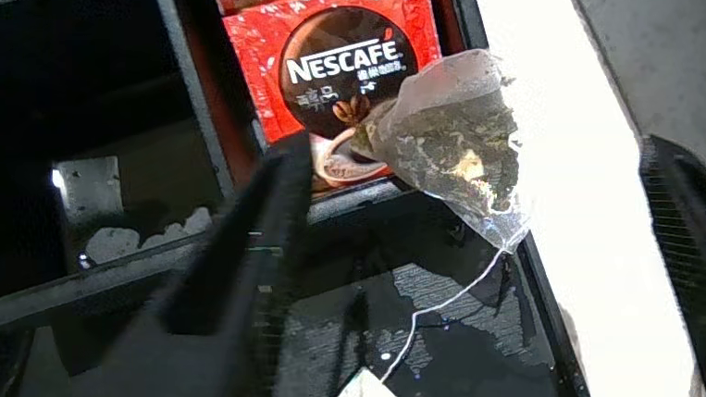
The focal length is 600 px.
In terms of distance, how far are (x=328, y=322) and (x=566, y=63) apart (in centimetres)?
13.9

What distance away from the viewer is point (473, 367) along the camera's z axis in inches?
8.71

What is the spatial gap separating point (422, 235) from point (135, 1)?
4.81 inches

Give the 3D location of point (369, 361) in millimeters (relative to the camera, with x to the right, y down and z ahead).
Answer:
(7, 60, 224)

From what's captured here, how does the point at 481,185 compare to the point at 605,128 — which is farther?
the point at 605,128

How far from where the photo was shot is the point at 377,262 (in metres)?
0.227

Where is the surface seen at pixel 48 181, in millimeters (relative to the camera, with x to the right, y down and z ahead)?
(-109, -6, 232)

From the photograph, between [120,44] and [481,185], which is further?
[120,44]

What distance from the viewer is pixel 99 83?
0.226m

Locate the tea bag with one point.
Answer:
[445, 142]

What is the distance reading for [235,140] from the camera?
0.186 m

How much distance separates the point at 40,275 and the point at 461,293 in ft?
0.468

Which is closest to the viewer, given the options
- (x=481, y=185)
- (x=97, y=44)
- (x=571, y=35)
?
(x=481, y=185)

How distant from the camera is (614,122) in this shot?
233 mm

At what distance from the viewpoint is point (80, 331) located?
23.0cm

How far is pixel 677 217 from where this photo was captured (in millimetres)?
94

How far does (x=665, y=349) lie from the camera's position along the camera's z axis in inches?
8.90

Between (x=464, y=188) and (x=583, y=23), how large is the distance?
0.445 ft
